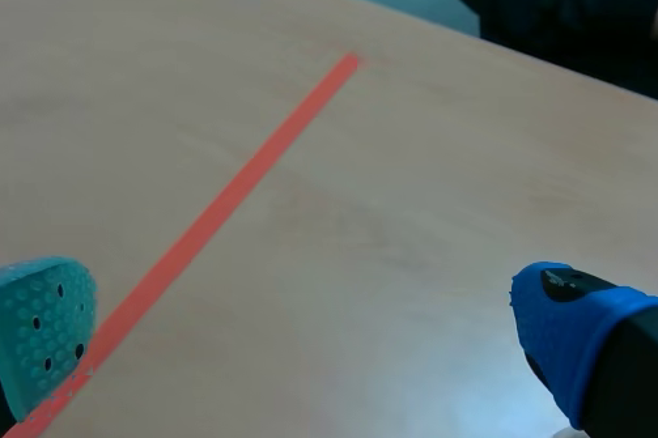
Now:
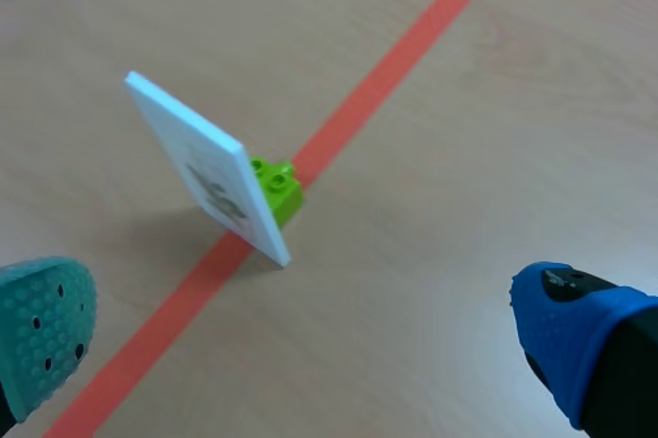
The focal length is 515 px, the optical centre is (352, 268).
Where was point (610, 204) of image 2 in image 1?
[371, 326]
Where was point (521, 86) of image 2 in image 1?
[307, 236]
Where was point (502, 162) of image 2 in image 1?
[291, 298]
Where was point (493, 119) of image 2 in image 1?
[285, 263]
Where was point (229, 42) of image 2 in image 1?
[68, 203]
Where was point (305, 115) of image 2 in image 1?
[132, 266]
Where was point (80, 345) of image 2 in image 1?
on the gripper
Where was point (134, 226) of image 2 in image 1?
out of view
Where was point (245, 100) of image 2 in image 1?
[80, 253]
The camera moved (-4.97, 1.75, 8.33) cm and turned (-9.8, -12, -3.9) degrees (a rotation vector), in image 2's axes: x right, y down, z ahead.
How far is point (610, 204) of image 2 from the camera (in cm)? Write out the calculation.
Same point in image 1: (371, 326)
Lens distortion: small
Corrected for the turn = (371, 326) rotated by (9.8, 12, 3.9) degrees = (480, 243)
Disparity in x = 480 - 610 = -130 px
Pixels from centre = 480 - 352 = 128 px
Depth = (focal length * move right - pixels from centre * move ahead) / disparity = (515 * (-4.97) - 128 * 8.33) / (-130) = (-2559.55 - 1066.24) / (-130) = -3625.79 / (-130) = 27.9 cm
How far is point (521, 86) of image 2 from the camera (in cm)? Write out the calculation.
Same point in image 1: (307, 236)
Lens distortion: small
Corrected for the turn = (307, 236) rotated by (9.8, 12, 3.9) degrees = (421, 146)
Disparity in x = 421 - 521 = -100 px
Pixels from centre = 421 - 352 = 69 px
Depth = (focal length * move right - pixels from centre * move ahead) / disparity = (515 * (-4.97) - 69 * 8.33) / (-100) = (-2559.55 - 574.77) / (-100) = -3134.32 / (-100) = 31.3 cm
